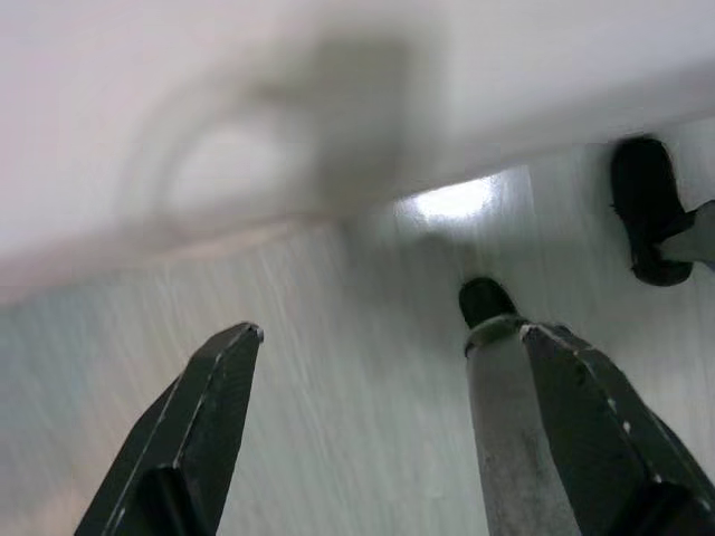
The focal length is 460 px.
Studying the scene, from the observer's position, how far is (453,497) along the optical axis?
26.48 inches

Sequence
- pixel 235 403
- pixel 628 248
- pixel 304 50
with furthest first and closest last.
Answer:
pixel 628 248
pixel 304 50
pixel 235 403

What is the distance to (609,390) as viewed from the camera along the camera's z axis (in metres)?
0.079

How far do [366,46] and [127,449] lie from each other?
0.138 metres

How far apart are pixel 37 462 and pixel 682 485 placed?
1.018 metres

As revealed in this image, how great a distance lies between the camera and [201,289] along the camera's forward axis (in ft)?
2.178

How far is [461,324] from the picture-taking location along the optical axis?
61.0cm

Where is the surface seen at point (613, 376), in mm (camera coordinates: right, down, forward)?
(45, 20, 82)

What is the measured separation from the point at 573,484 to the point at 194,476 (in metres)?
0.069

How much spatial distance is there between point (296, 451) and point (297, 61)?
0.658 m

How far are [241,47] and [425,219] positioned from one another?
1.499 ft

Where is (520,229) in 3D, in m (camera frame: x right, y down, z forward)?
(0.202, -0.048, 0.581)

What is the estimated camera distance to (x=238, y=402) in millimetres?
94

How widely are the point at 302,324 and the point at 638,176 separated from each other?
47.1 cm

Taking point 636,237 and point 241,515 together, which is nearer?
point 636,237

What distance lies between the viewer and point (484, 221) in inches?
23.07

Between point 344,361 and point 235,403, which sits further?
point 344,361

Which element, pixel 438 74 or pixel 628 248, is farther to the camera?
pixel 628 248

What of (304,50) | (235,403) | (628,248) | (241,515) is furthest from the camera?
(241,515)

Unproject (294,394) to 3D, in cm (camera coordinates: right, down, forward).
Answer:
(-9.8, 19.0, 68.3)

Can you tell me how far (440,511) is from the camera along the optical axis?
0.683 metres

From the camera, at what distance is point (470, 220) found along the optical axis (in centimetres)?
59.0

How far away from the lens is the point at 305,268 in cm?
63.3
